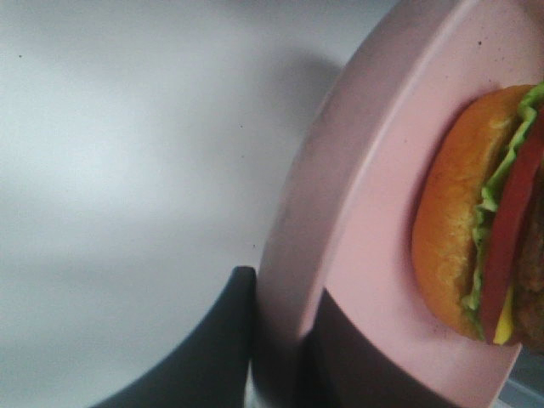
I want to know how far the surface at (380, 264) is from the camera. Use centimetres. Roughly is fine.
The surface at (380, 264) sits about 15 centimetres away.
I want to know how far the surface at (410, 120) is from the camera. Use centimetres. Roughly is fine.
The surface at (410, 120) sits about 14 centimetres away.
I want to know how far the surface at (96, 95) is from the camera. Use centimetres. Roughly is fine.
The surface at (96, 95) sits about 16 centimetres away.
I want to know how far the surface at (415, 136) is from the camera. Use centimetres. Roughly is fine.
The surface at (415, 136) sits about 14 centimetres away.
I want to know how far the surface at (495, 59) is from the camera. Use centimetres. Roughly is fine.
The surface at (495, 59) sits about 14 centimetres away.
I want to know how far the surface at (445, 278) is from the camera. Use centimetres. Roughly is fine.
The surface at (445, 278) sits about 14 centimetres away.
